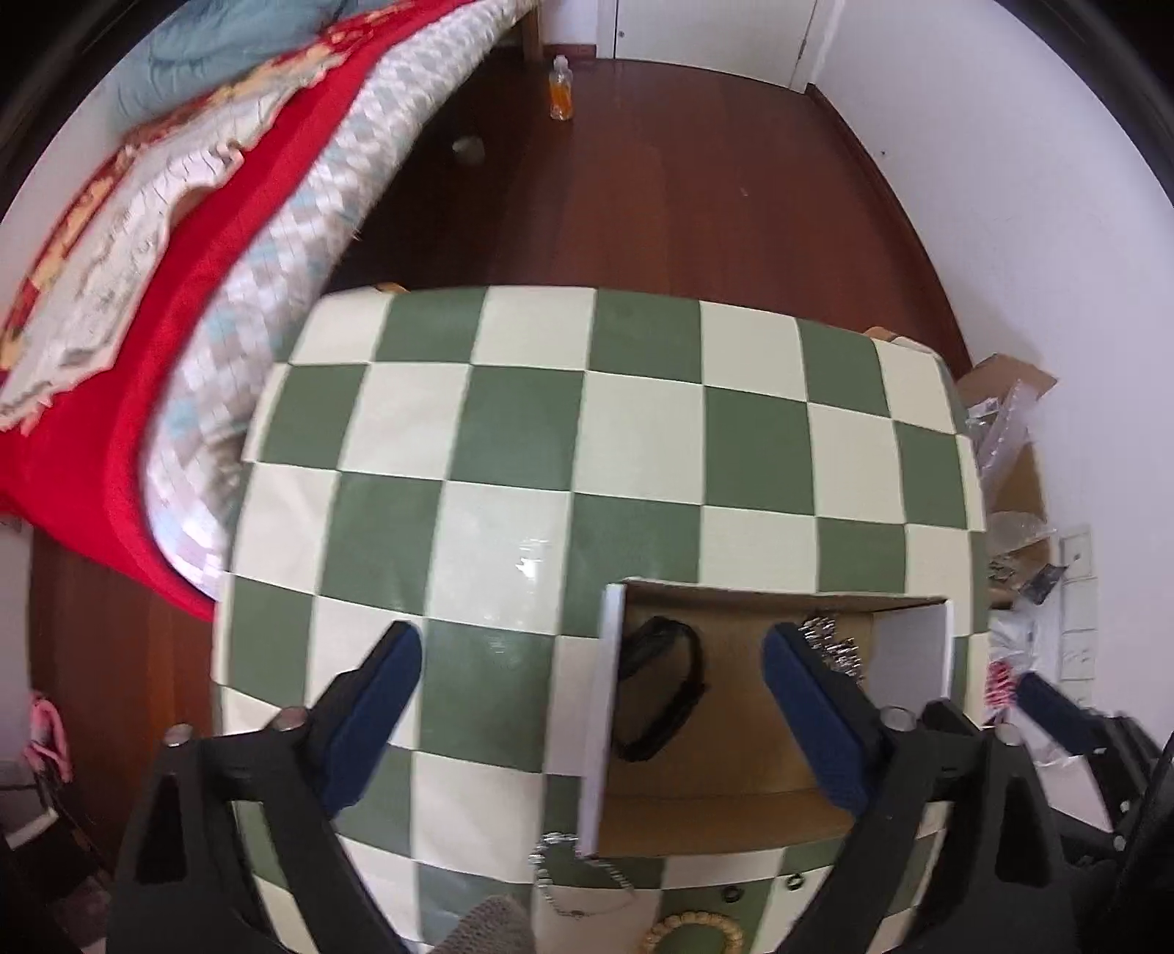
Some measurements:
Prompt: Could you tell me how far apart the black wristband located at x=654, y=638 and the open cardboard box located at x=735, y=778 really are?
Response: Measured in 3D, the distance from the black wristband located at x=654, y=638 to the open cardboard box located at x=735, y=778 is 11.0cm.

